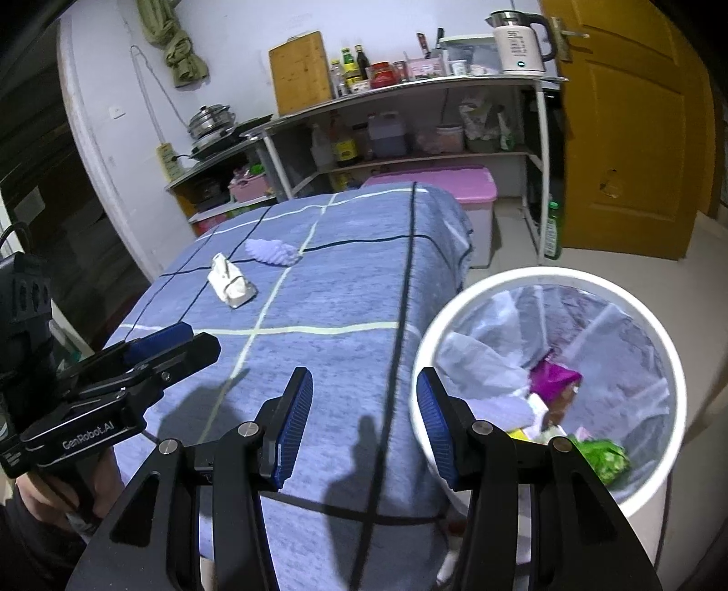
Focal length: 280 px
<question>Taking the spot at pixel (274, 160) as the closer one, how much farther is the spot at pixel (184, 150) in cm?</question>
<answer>21.9 cm.</answer>
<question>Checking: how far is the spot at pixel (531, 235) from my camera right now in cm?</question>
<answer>107.8 cm.</answer>
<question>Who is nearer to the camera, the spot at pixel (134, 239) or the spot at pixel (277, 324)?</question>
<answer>The spot at pixel (277, 324).</answer>
